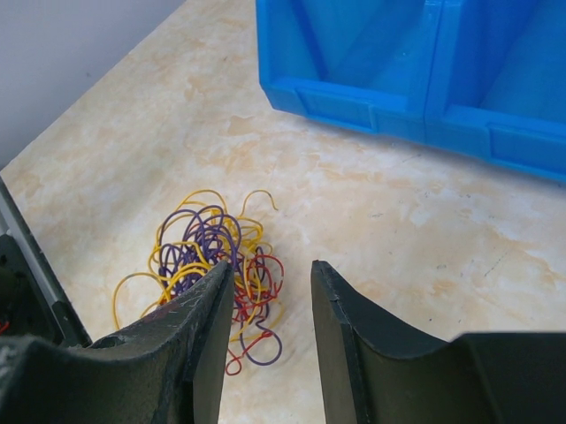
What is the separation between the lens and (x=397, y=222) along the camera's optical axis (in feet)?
0.925

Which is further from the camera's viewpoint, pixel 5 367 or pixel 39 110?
pixel 39 110

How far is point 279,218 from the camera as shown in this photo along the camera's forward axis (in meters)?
0.324

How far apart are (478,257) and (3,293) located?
0.415 metres

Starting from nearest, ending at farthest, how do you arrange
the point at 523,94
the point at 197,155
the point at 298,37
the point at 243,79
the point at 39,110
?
the point at 523,94
the point at 298,37
the point at 197,155
the point at 243,79
the point at 39,110

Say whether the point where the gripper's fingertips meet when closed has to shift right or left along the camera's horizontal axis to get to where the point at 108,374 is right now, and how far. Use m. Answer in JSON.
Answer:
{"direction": "left", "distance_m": 0.017}

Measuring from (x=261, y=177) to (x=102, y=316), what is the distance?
19.1 centimetres

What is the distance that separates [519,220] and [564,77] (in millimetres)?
130

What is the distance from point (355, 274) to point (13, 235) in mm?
421

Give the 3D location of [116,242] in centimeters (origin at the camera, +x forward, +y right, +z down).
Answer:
(38.6, -16.9, 3.1)

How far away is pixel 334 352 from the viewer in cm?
8.9

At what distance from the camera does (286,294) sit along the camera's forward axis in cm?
28.5

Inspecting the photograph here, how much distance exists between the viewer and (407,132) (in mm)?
278

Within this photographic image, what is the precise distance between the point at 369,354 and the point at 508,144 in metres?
0.222

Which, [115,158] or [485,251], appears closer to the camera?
[485,251]

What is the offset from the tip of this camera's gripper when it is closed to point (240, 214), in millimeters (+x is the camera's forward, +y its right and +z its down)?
(193, -34, -20)

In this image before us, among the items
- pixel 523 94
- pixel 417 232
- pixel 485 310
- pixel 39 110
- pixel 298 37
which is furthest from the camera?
pixel 39 110

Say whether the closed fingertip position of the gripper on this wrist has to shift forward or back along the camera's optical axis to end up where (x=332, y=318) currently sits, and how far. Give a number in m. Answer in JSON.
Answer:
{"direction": "back", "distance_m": 0.057}

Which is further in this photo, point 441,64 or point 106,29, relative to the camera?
point 106,29

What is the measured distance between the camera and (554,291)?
221 millimetres

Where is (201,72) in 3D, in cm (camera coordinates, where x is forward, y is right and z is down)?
(49.4, -10.6, -18.0)

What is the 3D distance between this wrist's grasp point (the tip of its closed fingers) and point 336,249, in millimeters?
147

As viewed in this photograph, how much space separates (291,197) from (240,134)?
0.110 meters

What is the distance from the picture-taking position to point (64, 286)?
1.247ft

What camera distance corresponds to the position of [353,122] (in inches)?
12.14

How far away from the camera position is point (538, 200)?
25.2cm

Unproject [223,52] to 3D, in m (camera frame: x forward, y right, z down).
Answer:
(0.501, -0.078, -0.209)
